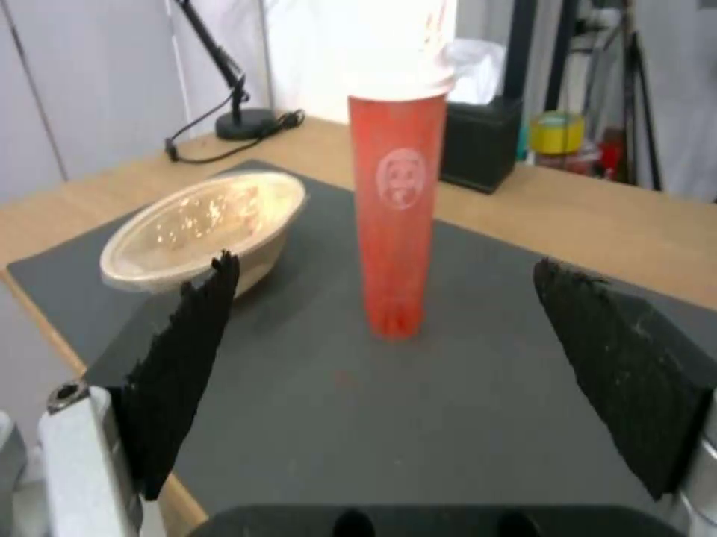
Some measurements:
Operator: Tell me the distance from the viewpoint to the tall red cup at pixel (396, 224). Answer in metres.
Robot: 0.29 m, roughly.
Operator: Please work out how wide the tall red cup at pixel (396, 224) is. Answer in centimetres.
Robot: roughly 6 cm
